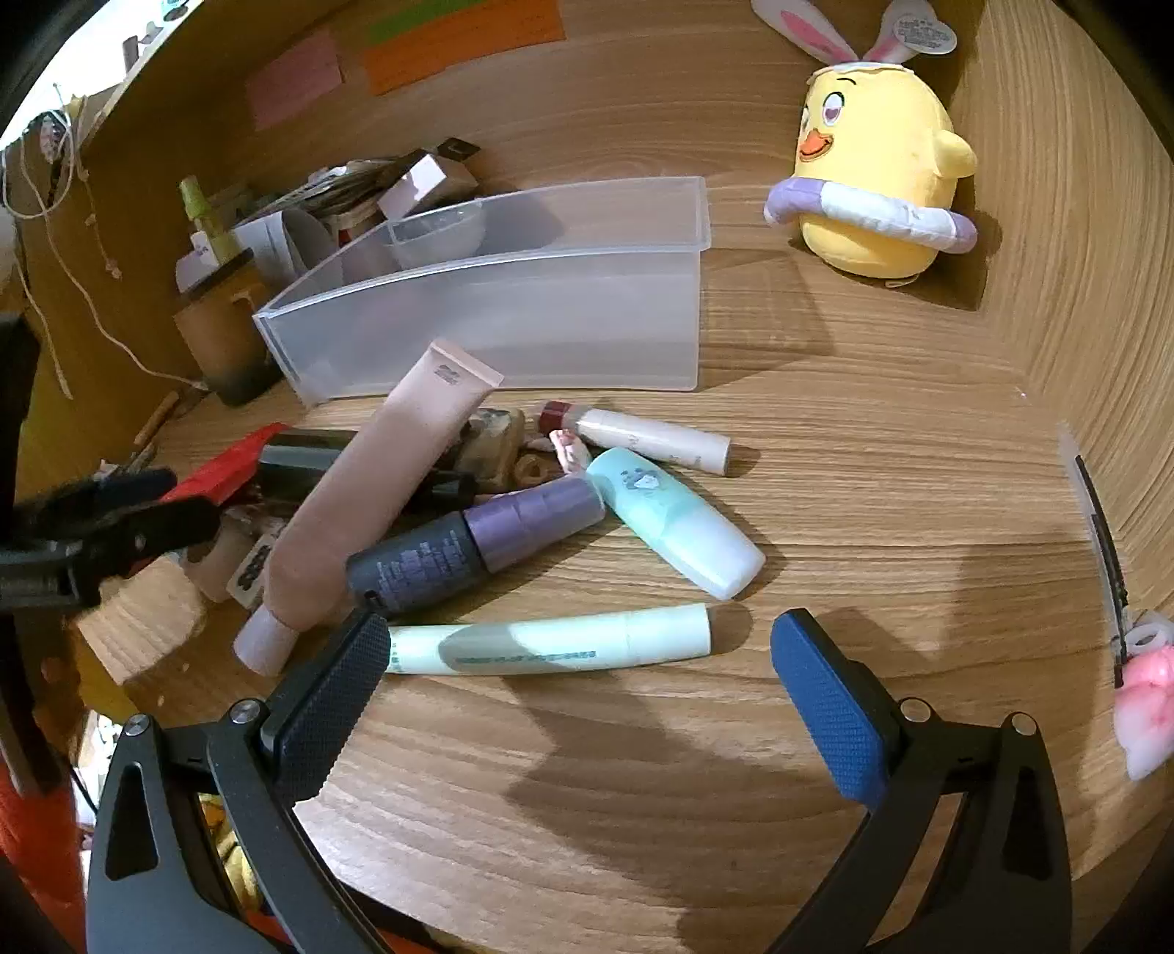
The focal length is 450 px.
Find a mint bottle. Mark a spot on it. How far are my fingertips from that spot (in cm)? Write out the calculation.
Where the fingertips would meet: at (582, 612), depth ≈ 12.9 cm
Mint bottle: at (676, 522), depth ≈ 14.0 cm
Forward = object depth − fingertip depth = 14.0 − 12.9 = 1.1 cm
Right of the fingertips ≈ 2.9 cm
Down from the fingertips ≈ -2.6 cm
Straight-line distance = √(forward² + right² + down²) = √(1.1² + 2.9² + (-2.6)²) = 4.0 cm
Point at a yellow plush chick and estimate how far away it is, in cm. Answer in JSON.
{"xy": [874, 177], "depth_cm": 18.3}
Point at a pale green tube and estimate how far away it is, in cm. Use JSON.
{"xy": [551, 646], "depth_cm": 11.8}
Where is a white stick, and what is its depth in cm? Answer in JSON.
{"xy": [646, 437], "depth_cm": 17.0}
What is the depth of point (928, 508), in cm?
13.6
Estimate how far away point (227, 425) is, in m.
0.290
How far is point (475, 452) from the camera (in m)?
0.182
